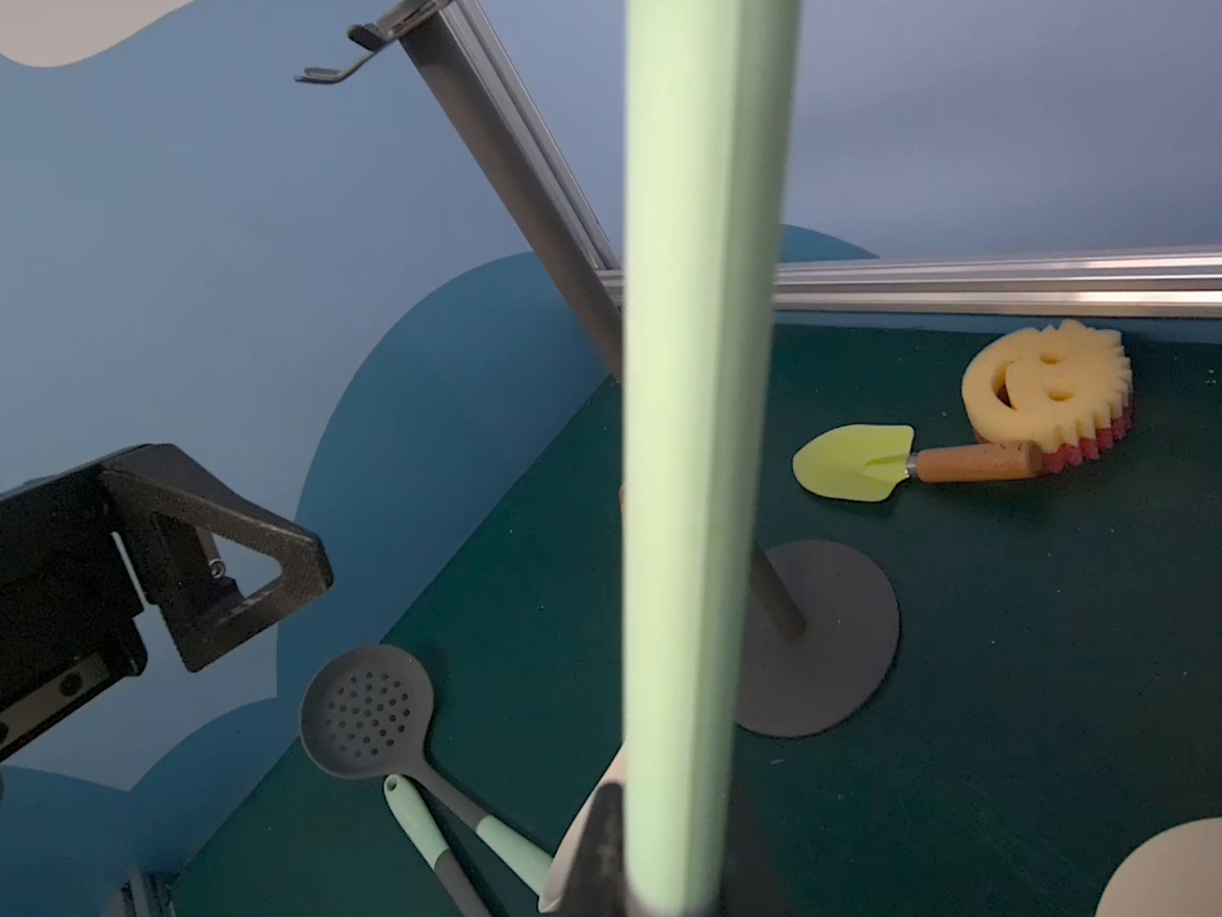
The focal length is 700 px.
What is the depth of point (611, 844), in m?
0.078
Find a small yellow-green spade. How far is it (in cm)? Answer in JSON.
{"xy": [856, 461], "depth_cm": 55.1}
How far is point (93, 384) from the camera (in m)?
0.558
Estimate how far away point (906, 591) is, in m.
0.461
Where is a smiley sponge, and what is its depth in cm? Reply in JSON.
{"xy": [1049, 379], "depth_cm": 46.9}
